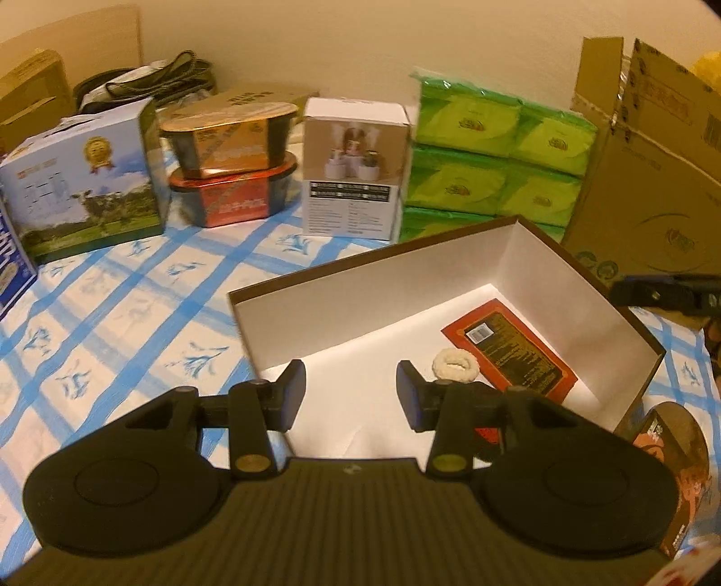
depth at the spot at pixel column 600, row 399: 31 cm
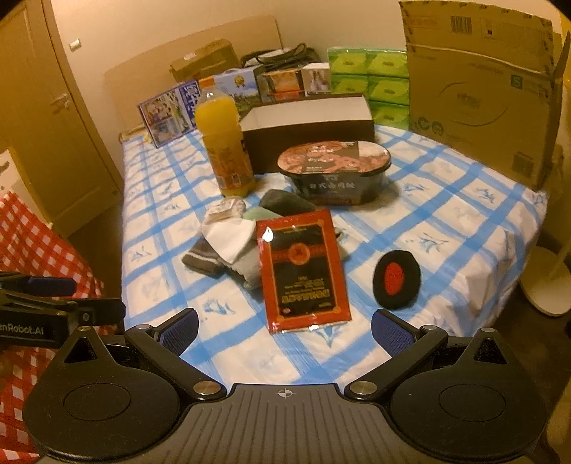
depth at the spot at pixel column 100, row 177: 165 cm
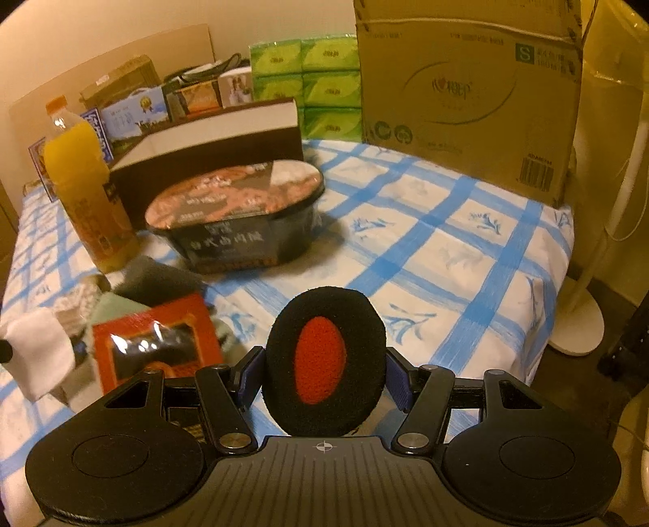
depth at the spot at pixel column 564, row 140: 31 cm
